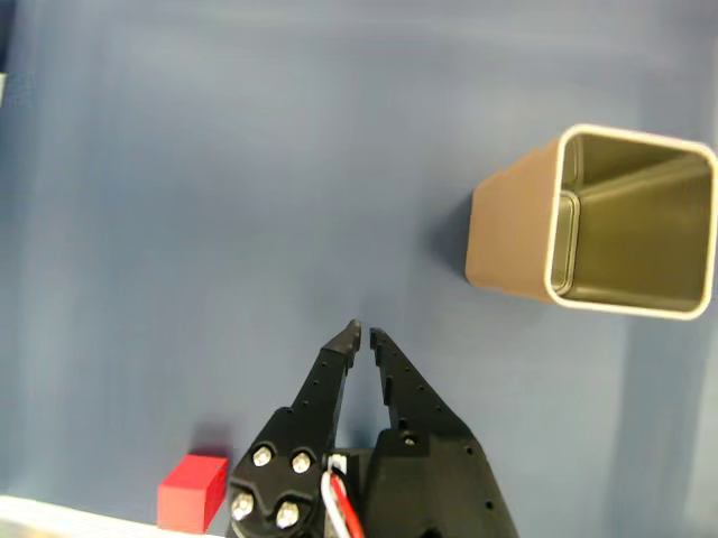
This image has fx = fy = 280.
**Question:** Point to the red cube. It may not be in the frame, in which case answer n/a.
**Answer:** (192, 490)

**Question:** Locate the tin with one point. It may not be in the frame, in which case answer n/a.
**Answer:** (595, 225)

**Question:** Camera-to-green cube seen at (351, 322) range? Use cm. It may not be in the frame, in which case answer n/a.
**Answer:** n/a

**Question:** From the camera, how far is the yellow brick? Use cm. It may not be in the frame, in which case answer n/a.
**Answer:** n/a

